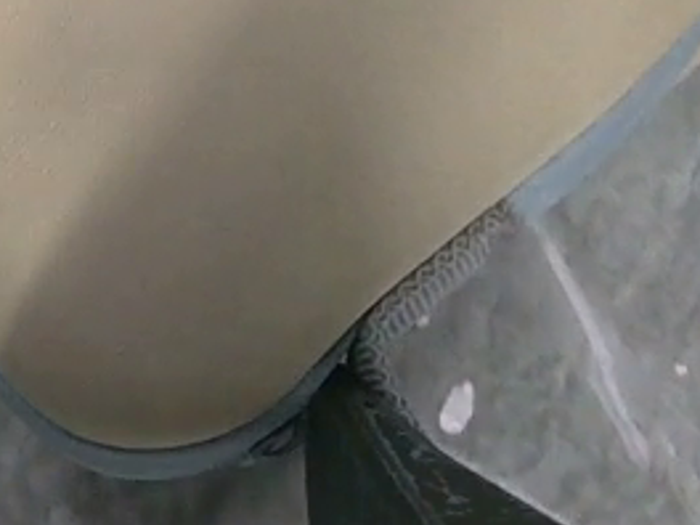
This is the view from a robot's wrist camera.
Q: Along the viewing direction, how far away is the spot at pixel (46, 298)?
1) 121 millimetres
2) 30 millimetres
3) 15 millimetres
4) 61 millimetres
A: 1) 121 millimetres
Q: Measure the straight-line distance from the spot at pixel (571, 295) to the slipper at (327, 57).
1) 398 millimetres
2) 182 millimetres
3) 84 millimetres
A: 3) 84 millimetres
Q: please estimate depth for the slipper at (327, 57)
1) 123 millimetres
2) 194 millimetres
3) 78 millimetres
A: 1) 123 millimetres
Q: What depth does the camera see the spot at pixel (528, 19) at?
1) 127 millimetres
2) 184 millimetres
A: 1) 127 millimetres
